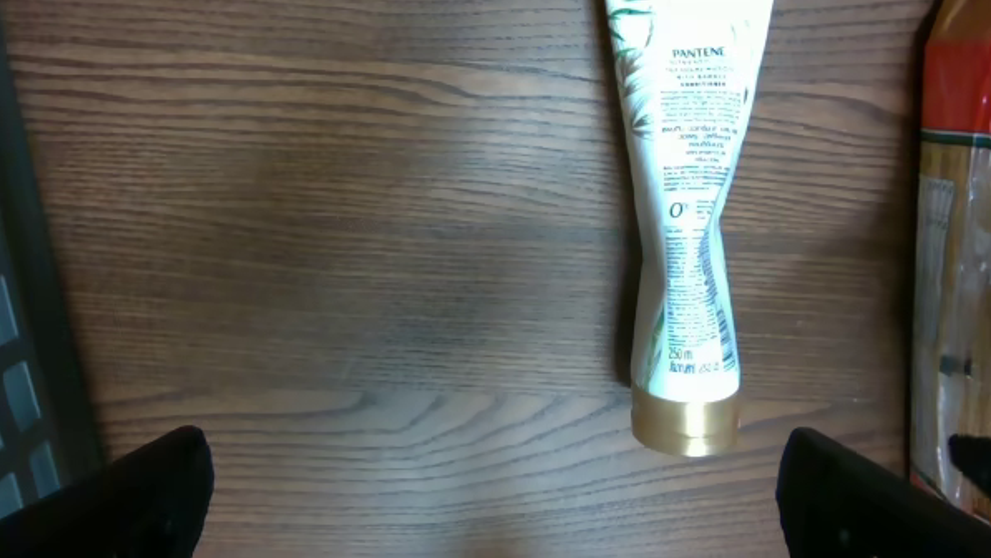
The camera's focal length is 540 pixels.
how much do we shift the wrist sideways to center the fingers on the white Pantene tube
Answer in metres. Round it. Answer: right by 0.08
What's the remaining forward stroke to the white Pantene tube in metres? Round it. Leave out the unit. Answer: 0.17
